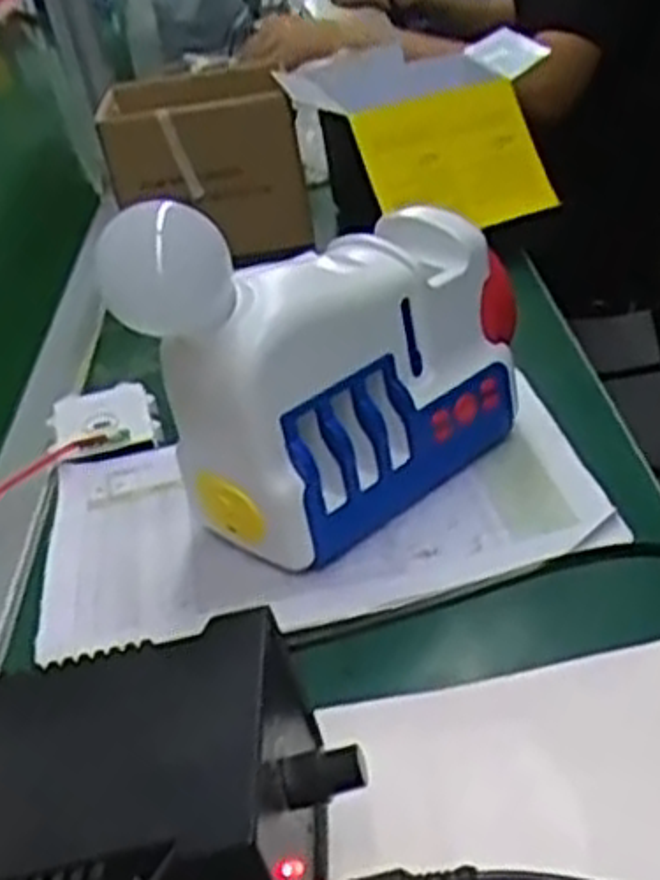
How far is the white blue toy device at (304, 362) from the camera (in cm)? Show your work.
Endpoints: (100, 293), (516, 296)
True size ~ 22.4 cm
Size in the image = sqrt((516 - 100)**2 + (296 - 293)**2) = 416 px
Focal length ~ 1110 px
Distance = focal length * true size / size in the image = 1110 * 22.4 / 416 = 59.8 cm
